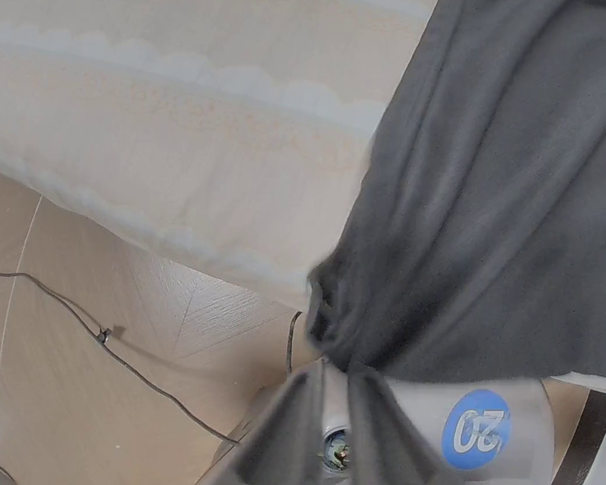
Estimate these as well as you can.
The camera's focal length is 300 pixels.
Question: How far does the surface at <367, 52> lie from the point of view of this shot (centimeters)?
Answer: It's 12.5 cm away.

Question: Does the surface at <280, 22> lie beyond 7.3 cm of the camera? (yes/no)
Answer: yes

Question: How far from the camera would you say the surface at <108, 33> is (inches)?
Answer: The surface at <108, 33> sits about 4.8 in away.

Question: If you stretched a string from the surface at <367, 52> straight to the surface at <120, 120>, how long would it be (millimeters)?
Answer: Straight line: 122 mm.

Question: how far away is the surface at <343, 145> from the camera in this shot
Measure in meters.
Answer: About 0.123 m.

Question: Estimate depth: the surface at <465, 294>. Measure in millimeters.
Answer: Looks like 115 mm.

